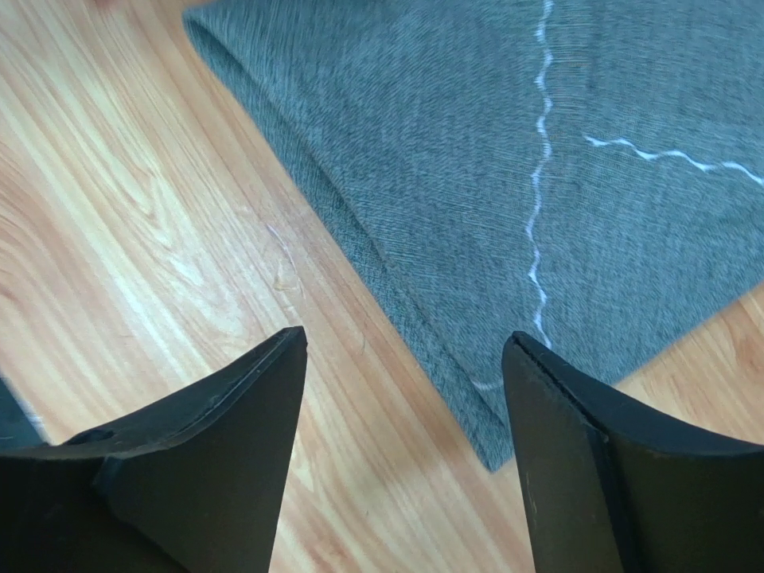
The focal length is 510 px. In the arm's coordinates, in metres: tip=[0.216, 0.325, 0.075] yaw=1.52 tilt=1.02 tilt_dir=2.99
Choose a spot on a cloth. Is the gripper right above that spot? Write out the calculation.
Cloth: pixel (571, 161)
Where the gripper would land: (378, 346)
Error right in the picture ≈ 0.086 m
Error up in the picture ≈ 0.081 m
Picture right, in the arm's axes = (cos(yaw), sin(yaw)) = (cos(1.52), sin(1.52)) = (0.051, 0.999)
Picture up, in the arm's axes = (-sin(yaw), cos(yaw)) = (-0.999, 0.051)
Move = error right · picture right + error up · picture up = 0.086 · (0.051, 0.999) + 0.081 · (-0.999, 0.051) = (-0.077, 0.090) m
Target = tip + move = (0.216, 0.325) + (-0.077, 0.090) = (0.139, 0.415) m
Length of the move = √((-0.077)² + 0.090²) = 0.118 m
Lined up (within 0.02 m)? 0.118 ≥ 0.02, so no
